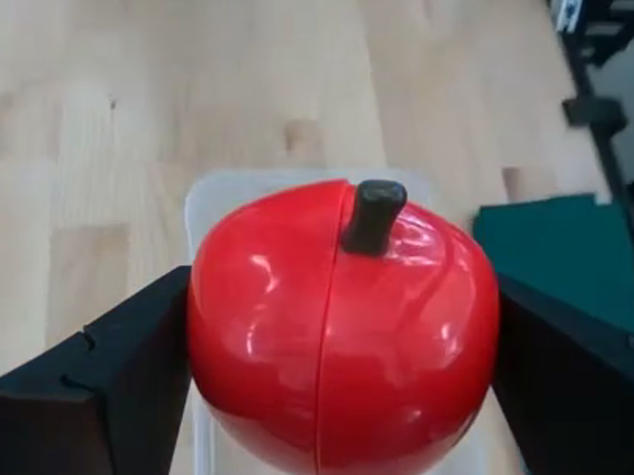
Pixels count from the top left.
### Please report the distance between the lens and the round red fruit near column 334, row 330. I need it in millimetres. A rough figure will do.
It's 75 millimeters away.

